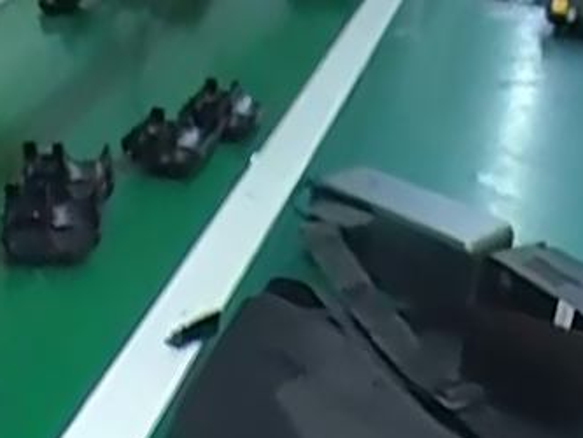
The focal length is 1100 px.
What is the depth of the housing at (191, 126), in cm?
94.3
